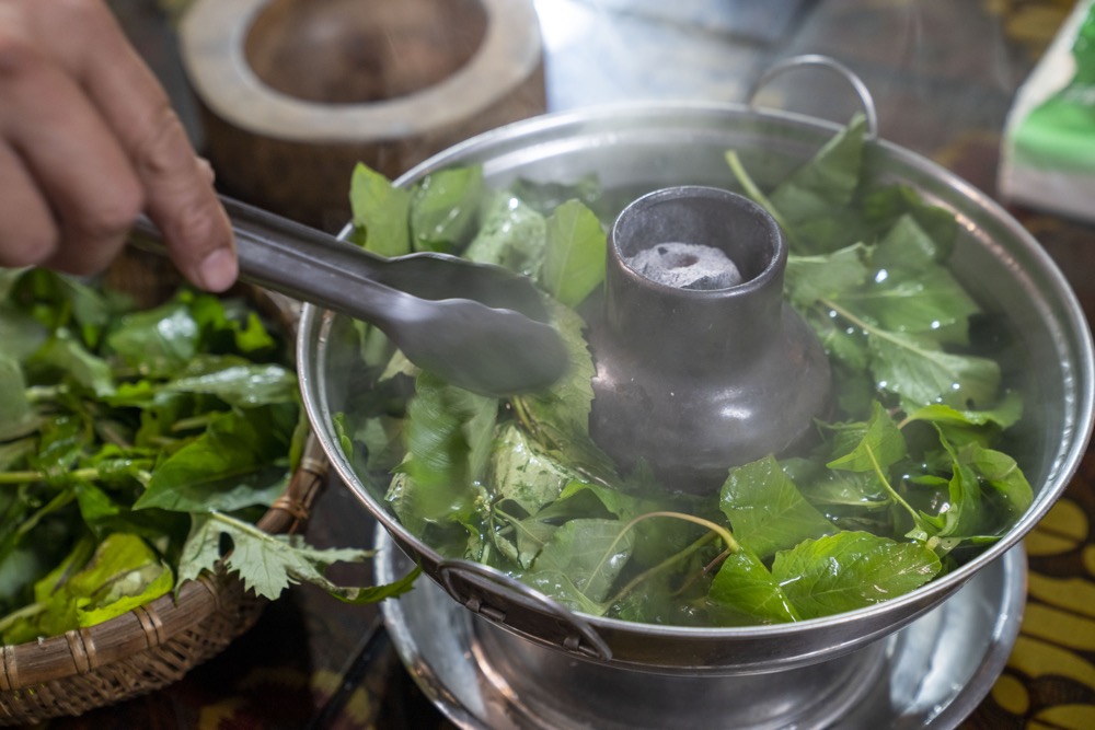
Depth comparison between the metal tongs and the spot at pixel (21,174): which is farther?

the metal tongs

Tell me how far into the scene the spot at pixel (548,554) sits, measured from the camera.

535mm

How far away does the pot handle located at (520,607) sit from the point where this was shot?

494mm

